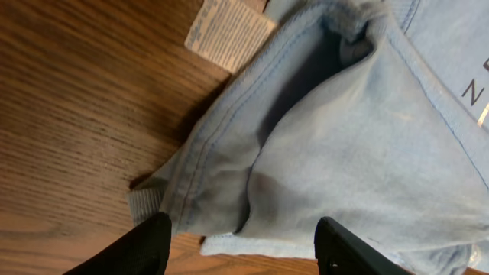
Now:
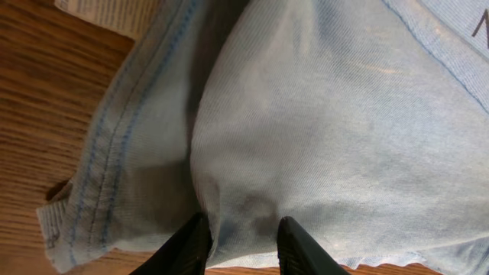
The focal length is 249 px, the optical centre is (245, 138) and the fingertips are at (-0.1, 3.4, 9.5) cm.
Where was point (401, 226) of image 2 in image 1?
[396, 232]
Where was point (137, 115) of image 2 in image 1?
[226, 130]
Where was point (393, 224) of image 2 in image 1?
[391, 230]
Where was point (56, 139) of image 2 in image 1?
[150, 140]
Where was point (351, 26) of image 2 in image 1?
[389, 85]
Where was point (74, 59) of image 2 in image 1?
[184, 83]
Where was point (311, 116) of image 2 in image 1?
[346, 142]
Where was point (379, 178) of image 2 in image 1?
[385, 193]
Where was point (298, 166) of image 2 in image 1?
[331, 179]
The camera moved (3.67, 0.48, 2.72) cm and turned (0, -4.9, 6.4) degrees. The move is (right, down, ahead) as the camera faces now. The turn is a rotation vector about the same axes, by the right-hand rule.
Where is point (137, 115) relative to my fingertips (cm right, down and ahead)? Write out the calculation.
Match in image 1: (226, 130)
Lens distortion: small
With the camera's turn undone = (226, 130) rotated by (0, 4.9, -6.4) degrees = (247, 131)
Shift in x = 247 − 137 = 110 px
Pixels from centre = 247 − 245 = 2 px
Depth = (focal length × move right − pixels from centre × move ahead) ÷ shift = (249 × 3.67 − 2 × 2.72) ÷ 110 = (913.83 − 5.44) ÷ 110 = 908.39 ÷ 110 = 8.3 cm
Right of the camera = (x − centre x) × depth ÷ focal length = (137 − 245) × 8.3 ÷ 249 = -3.6 cm
Down from the camera = (y − centre y) × depth ÷ focal length = (115 − 138) × 8.3 ÷ 249 = -0.8 cm
Offset = (right, down, depth) − fingertips = (-3.6, -0.8, 8.3) − (-0.1, 3.4, 9.5) = (-3.5, -4.2, -1.2) cm
Would the fingertips close on that exact spot? no
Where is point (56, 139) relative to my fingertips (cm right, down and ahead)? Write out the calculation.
Match in image 1: (150, 140)
Lens distortion: small
With the camera's turn undone = (150, 140) rotated by (0, 4.9, -6.4) degrees = (174, 149)
Shift in x = 174 − 56 = 118 px
Pixels from centre = 174 − 245 = -71 px
Depth = (focal length × move right − pixels from centre × move ahead) ÷ shift = (249 × 3.67 − (-71) × 2.72) ÷ 118 = (913.83 − (-193.12)) ÷ 118 = 1106.95 ÷ 118 = 9.4 cm
Right of the camera ≈ -7.3 cm
Down from the camera ≈ 0.0 cm
Offset = (right, down, depth) − fingertips = (-7.3, 0.0, 9.4) − (-0.1, 3.4, 9.5) = (-7.2, -3.4, -0.1) cm
Would the fingertips close on that exact spot? no
